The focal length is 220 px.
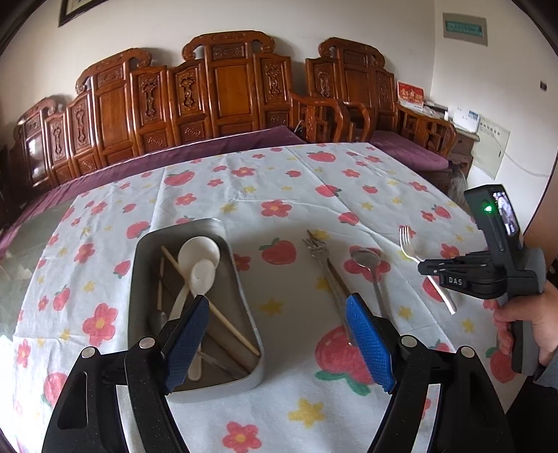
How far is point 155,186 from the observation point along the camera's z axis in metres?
0.49

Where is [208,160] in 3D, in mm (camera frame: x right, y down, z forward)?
(-197, -186, 585)

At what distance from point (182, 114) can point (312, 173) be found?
944 millimetres

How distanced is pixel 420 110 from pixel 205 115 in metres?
1.58

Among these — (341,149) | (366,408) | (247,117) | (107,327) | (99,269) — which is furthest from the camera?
(247,117)

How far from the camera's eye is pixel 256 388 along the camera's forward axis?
0.566 feet

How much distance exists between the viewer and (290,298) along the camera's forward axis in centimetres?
25.7

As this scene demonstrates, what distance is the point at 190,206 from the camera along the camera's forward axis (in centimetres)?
41.2

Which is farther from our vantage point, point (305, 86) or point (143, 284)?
point (305, 86)

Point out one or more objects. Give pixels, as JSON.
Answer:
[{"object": "metal tray", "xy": [235, 284]}]

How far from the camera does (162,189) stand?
18.43 inches

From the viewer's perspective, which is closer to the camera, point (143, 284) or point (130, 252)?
point (143, 284)

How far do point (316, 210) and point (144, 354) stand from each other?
36.2 cm

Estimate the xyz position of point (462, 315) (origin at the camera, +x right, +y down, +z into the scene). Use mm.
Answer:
(260, 119, 215)

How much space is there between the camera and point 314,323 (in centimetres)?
23.0

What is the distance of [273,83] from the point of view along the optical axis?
110.2 centimetres

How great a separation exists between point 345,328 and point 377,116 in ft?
5.08

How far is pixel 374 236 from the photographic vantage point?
1.125ft
